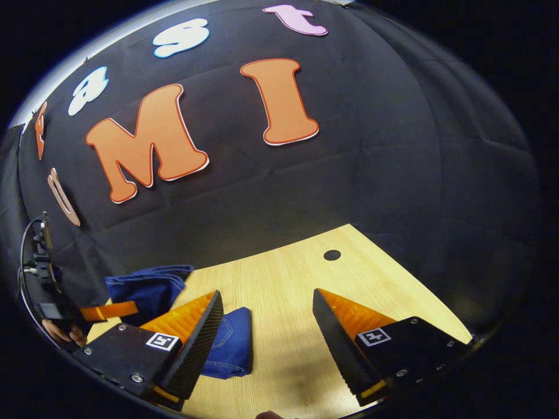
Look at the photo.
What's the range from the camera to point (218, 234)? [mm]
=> 580 mm
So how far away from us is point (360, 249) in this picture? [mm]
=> 553 mm
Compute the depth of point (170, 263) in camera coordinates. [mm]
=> 586 mm
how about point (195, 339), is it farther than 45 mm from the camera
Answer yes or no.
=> Yes
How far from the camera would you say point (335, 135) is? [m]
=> 0.512 m
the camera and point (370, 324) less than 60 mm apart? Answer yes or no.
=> No
